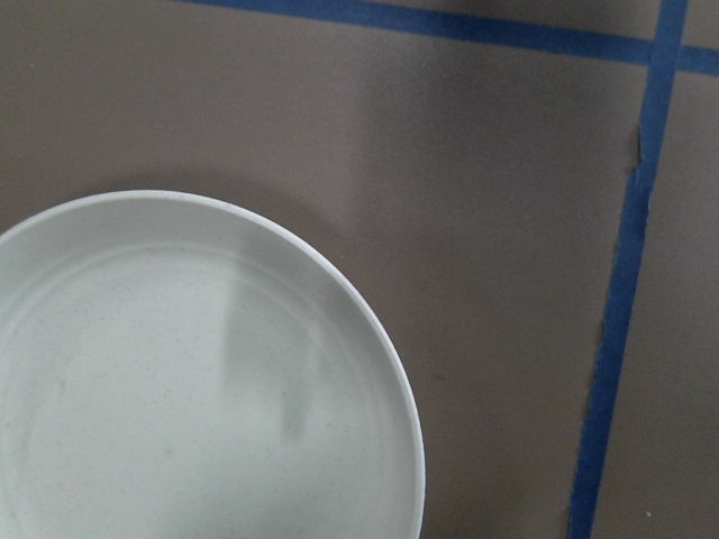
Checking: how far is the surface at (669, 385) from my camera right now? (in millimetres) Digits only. 202
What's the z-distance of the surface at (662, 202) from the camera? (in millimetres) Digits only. 201
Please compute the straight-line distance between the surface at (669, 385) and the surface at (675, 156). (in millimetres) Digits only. 89
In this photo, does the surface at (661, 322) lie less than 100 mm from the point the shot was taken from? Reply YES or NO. NO
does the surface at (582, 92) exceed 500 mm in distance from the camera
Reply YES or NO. NO
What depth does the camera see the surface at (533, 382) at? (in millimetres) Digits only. 206
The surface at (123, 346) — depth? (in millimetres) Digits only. 212
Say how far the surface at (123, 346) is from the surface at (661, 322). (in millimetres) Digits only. 215
